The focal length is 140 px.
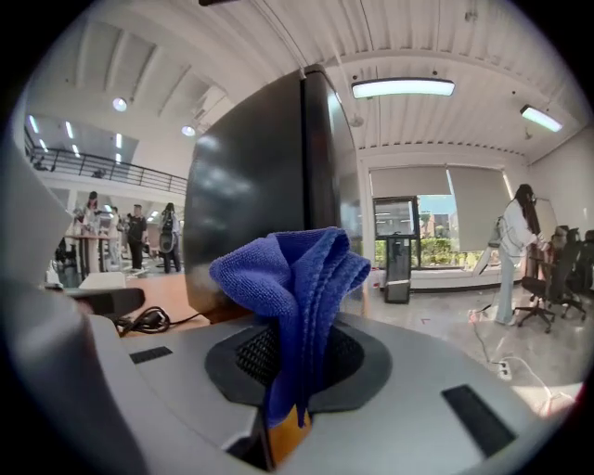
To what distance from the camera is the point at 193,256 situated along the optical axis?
10.37 inches

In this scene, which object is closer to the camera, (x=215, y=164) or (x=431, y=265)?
(x=215, y=164)

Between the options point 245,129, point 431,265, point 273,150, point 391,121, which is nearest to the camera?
point 273,150

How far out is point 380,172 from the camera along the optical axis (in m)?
2.70

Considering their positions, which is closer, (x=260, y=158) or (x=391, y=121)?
(x=260, y=158)

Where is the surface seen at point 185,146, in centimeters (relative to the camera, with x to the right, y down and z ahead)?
(-509.0, -410.6, 441.5)

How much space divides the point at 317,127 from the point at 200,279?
329mm

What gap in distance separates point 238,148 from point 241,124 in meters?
0.06

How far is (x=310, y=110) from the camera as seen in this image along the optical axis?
13.7cm

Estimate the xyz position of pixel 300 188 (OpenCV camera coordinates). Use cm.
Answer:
(-0.1, -5.3, 14.0)

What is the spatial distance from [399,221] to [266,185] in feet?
10.99

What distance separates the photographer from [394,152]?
236.1 centimetres

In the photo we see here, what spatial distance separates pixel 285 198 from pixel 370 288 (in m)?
2.94

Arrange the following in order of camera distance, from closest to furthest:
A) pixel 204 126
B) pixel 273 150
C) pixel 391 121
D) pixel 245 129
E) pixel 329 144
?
1. pixel 329 144
2. pixel 273 150
3. pixel 245 129
4. pixel 391 121
5. pixel 204 126

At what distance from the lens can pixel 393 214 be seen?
2.74m

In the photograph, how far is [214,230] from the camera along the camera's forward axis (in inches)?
8.62

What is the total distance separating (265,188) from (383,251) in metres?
3.18

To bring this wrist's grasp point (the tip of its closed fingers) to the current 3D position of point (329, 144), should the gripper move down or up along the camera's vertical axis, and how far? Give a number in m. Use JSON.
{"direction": "up", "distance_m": 0.154}

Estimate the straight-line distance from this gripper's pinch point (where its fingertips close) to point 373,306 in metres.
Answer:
2.37

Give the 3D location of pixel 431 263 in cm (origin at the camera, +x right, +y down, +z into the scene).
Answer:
(279.4, 50.1, 238.0)

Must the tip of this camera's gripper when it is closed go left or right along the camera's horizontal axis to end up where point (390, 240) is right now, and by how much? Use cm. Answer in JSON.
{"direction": "right", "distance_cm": 144.4}

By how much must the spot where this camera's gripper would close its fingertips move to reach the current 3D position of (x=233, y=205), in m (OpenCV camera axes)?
(-0.094, -0.104, 0.088)

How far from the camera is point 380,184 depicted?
8.951 ft

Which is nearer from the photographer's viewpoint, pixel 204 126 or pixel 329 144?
pixel 329 144

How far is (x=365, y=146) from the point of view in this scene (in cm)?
247.6

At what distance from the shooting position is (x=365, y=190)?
273.4 centimetres

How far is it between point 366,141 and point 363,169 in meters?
0.59
